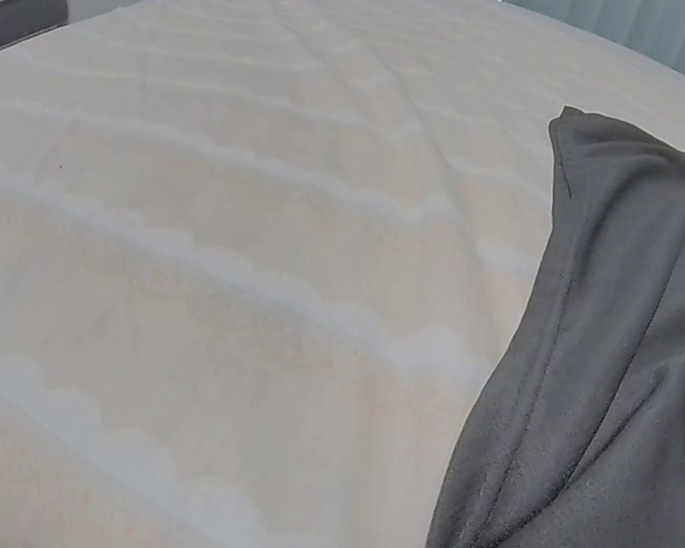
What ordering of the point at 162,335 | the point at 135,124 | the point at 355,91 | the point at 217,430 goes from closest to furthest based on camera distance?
the point at 217,430 → the point at 162,335 → the point at 135,124 → the point at 355,91

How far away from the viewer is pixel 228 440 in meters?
0.113

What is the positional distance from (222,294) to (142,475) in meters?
0.069

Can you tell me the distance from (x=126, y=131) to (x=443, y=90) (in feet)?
0.785

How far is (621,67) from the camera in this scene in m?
0.682

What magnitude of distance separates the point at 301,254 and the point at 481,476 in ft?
0.361

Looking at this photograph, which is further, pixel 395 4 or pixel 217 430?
pixel 395 4

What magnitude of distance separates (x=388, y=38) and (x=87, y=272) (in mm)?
437

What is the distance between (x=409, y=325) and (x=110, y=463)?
104mm

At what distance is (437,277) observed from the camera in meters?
0.172

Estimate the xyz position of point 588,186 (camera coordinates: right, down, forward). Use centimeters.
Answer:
(13.8, -5.6, 22.9)

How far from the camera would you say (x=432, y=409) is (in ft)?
0.407

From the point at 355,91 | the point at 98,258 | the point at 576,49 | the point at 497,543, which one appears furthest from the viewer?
the point at 576,49

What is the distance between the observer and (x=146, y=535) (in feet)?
0.305

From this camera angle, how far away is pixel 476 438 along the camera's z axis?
10.9 centimetres

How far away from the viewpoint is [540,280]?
0.564ft

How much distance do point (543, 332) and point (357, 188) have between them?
0.380ft

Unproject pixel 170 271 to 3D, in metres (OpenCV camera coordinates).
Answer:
(-0.065, -0.003, 0.165)

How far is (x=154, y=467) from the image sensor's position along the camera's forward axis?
0.106 meters

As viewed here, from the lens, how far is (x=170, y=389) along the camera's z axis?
125 mm

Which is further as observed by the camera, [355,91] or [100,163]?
[355,91]

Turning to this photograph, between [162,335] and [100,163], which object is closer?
[162,335]

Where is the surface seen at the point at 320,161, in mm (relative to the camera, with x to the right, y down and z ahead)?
(-12, -60, 238)
